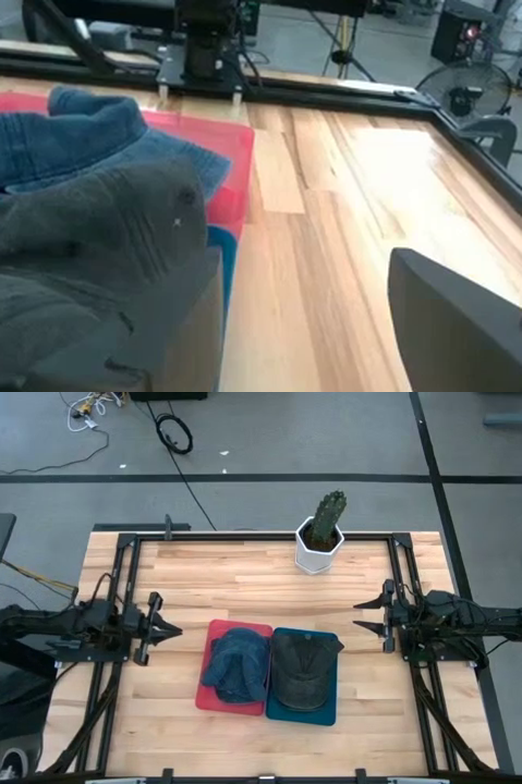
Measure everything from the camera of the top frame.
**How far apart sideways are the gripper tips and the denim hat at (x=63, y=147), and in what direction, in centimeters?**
left: 15 cm

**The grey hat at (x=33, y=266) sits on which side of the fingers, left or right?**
left

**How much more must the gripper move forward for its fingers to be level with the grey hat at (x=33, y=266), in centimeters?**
13 cm

